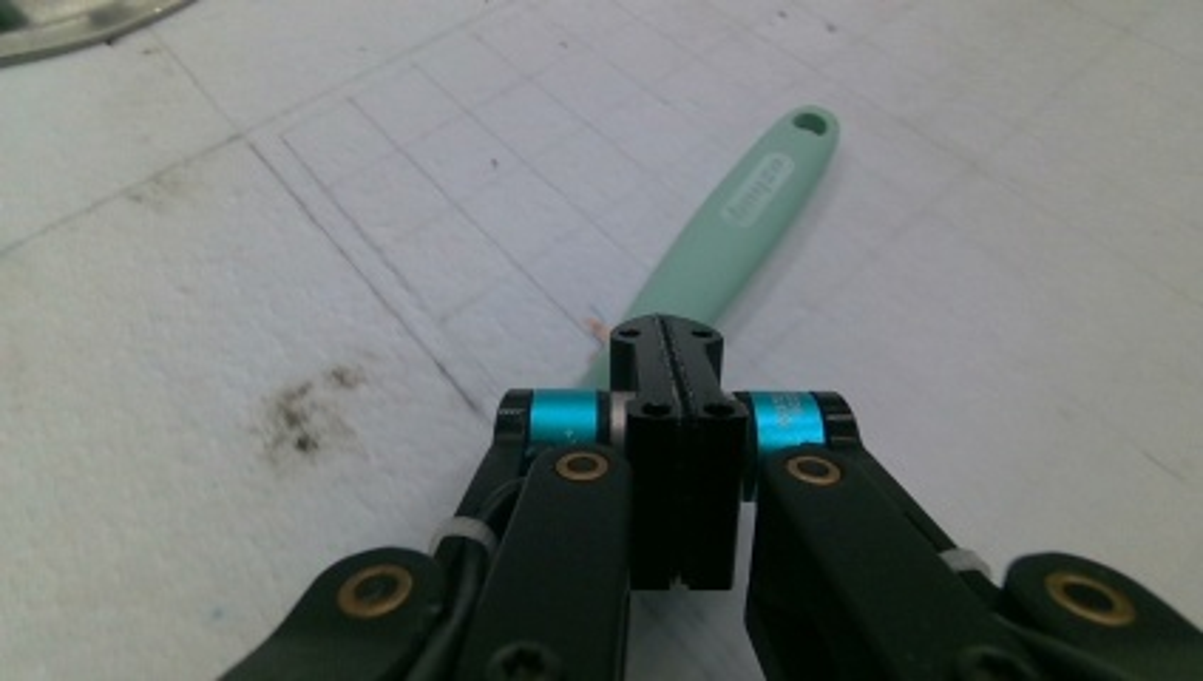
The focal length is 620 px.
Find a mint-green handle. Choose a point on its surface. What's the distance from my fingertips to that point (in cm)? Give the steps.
Where the fingertips would meet: at (654, 381), depth: about 11.4 cm
Mint-green handle: at (744, 217), depth: about 12.9 cm
Ahead = object depth - fingertip depth = 12.9 - 11.4 = 1.5 cm
Right of the fingertips: about 2.0 cm
Down from the fingertips: about -3.3 cm
Total distance = sqrt(ahead^2 + right^2 + down^2) = sqrt(1.5^2 + 2.0^2 + (-3.3)^2) = 4.1 cm
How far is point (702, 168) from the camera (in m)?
0.144
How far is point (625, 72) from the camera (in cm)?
16.2
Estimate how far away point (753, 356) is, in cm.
11.8
